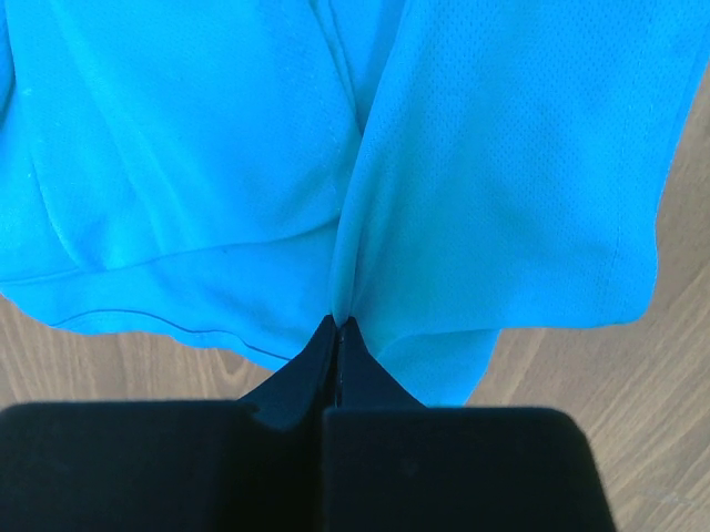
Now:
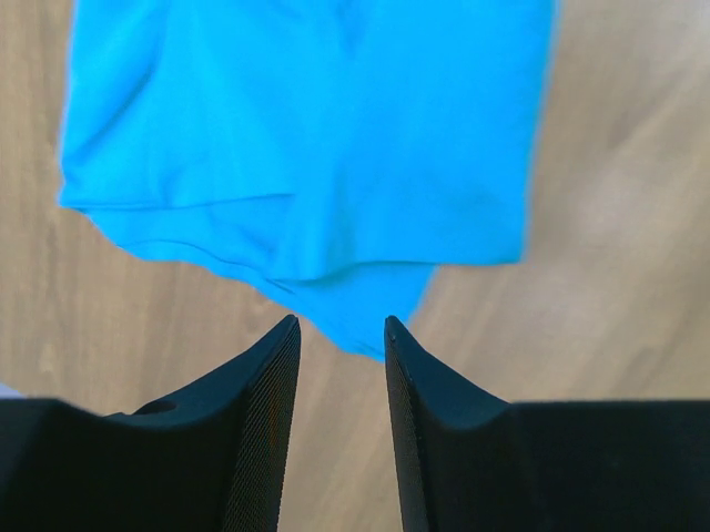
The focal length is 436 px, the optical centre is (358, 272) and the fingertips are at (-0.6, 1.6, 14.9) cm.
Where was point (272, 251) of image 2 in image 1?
[258, 311]
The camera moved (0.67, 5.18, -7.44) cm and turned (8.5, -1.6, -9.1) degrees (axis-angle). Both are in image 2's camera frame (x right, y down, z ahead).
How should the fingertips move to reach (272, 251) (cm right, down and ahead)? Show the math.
Match in image 1: (258, 311)
Lens distortion: small
Without the rotation = (258, 311) rotated by (-8.5, 1.6, 9.1) degrees = (259, 361)
Disparity in y = 361 - 251 = 110 px
Pixels from centre = 361 - 272 = 89 px
Depth = (focal length × move down - pixels from centre × move ahead) / disparity = (436 × 5.18 - 89 × (-7.44)) / 110 = (2258.48 - (-662.16)) / 110 = 2920.64 / 110 = 26.6 cm
Right of the camera = (x - centre x) × depth / focal length = (272 - 358) × 26.6 / 436 = -5.2 cm
Down from the camera = (y - centre y) × depth / focal length = (251 - 272) × 26.6 / 436 = -1.3 cm
Offset = (right, down, depth) - fingertips = (-5.2, -1.3, 26.6) - (-0.6, 1.6, 14.9) = (-4.6, -2.9, 11.7) cm
Between the fingers? no
